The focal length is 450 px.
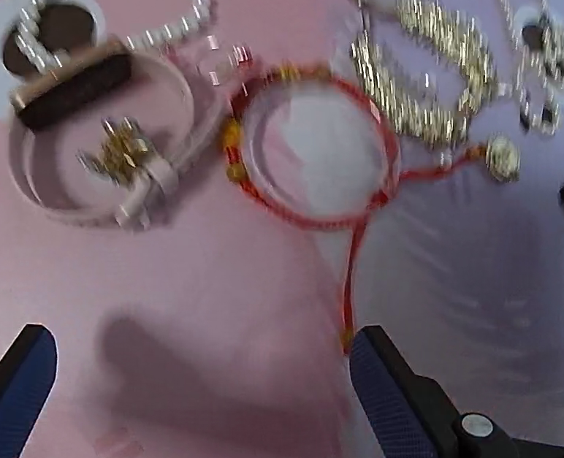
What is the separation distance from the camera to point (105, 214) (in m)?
0.139

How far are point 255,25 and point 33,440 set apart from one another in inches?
6.90

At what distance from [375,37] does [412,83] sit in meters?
0.025

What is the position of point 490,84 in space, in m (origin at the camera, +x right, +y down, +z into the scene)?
(0.097, -0.063, 0.180)

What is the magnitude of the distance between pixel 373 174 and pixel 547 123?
103 millimetres

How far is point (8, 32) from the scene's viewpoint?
14.9 cm

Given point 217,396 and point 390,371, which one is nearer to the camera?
point 390,371

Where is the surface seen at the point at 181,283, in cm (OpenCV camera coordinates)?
(-3.2, 1.8, 14.1)

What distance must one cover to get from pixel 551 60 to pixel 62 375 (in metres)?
0.264

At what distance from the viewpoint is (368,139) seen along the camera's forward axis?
0.165m

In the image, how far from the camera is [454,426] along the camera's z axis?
0.254 ft

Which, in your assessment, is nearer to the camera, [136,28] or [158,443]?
[158,443]

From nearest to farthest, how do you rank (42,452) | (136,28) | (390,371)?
(390,371), (42,452), (136,28)

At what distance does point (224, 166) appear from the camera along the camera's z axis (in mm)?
152

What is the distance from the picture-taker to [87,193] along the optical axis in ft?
0.465

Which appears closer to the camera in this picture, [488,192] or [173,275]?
[173,275]

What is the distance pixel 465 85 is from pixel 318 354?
0.128 m

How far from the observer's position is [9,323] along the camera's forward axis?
0.418 feet

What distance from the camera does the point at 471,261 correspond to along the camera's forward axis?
16.2 centimetres

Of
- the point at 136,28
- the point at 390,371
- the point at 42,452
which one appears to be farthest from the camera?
the point at 136,28

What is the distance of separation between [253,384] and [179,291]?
3.9 cm

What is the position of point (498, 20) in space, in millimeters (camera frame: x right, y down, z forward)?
(117, -104, 196)

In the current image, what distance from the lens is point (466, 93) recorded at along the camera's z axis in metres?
0.177
